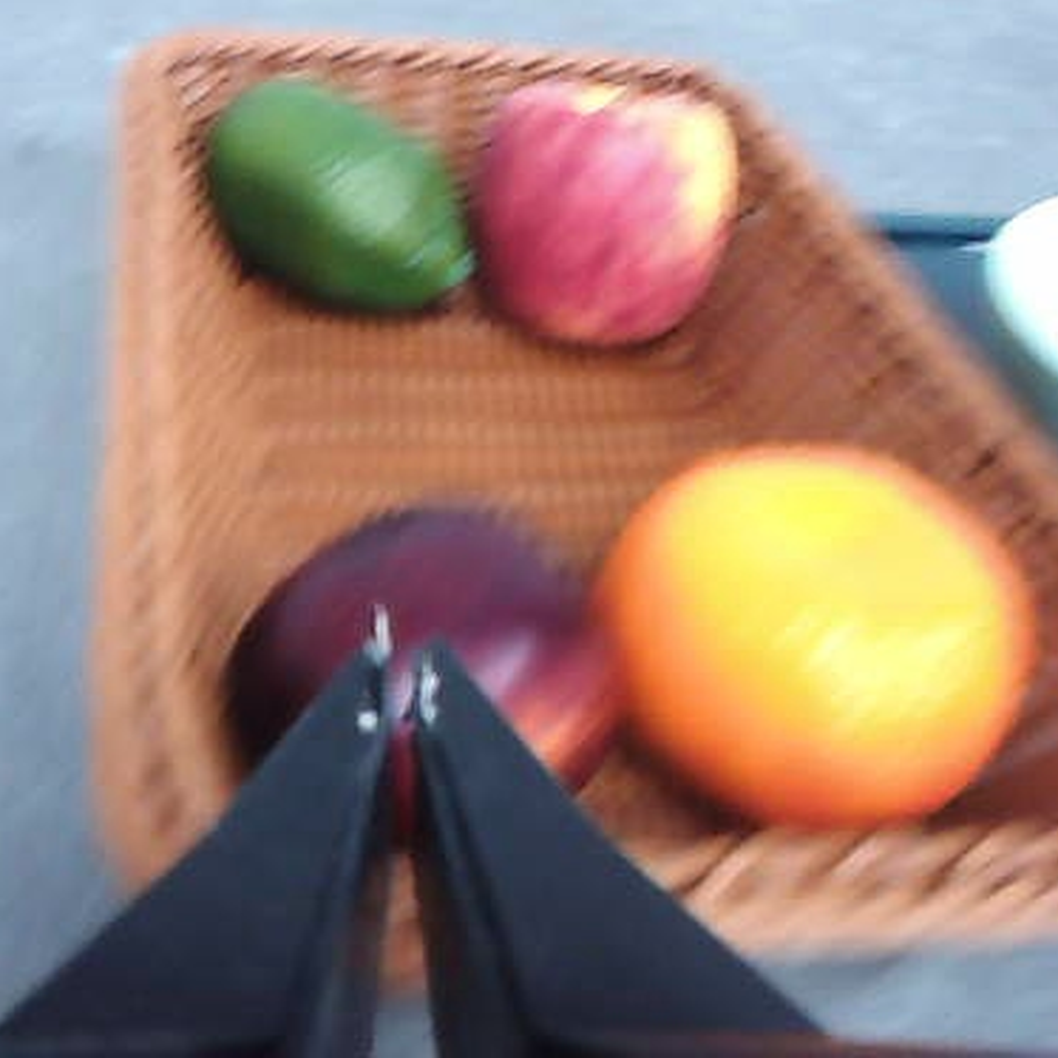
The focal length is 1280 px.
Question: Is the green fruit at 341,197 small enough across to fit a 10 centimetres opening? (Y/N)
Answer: Y.

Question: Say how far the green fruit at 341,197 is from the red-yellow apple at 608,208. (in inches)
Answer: 2.8

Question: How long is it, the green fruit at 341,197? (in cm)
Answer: 8.4

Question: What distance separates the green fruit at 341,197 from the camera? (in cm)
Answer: 34.5

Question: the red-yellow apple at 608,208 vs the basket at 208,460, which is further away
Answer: red-yellow apple

